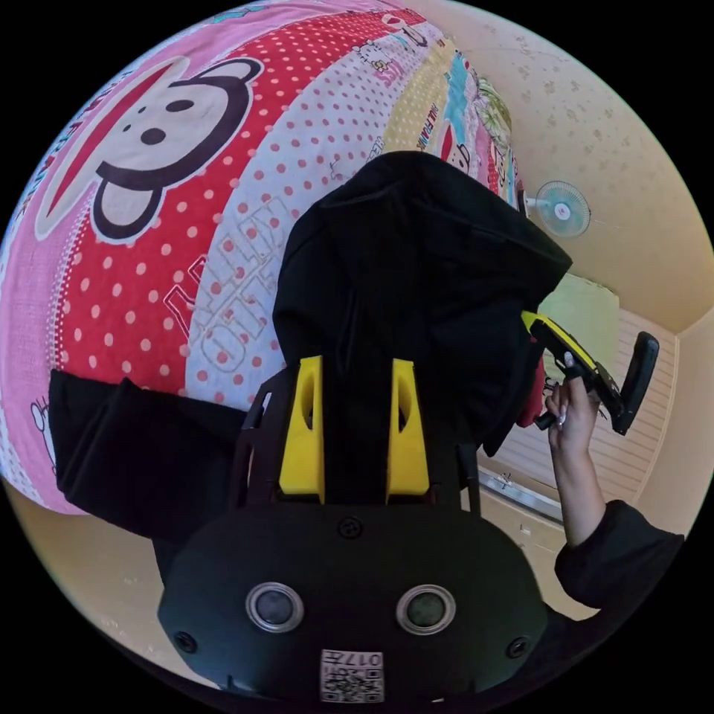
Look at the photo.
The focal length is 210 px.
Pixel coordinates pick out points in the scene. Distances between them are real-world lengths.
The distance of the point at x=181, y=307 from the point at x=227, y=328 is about four centimetres.
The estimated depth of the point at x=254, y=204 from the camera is twelve centimetres.
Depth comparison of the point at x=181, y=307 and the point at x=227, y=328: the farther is the point at x=227, y=328.
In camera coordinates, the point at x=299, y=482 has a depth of six centimetres.
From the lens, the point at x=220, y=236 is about eleven centimetres away.
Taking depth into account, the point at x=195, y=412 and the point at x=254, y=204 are sixteen centimetres apart.
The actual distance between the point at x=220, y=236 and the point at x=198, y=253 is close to two centimetres.
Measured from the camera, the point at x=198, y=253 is eleven centimetres away.
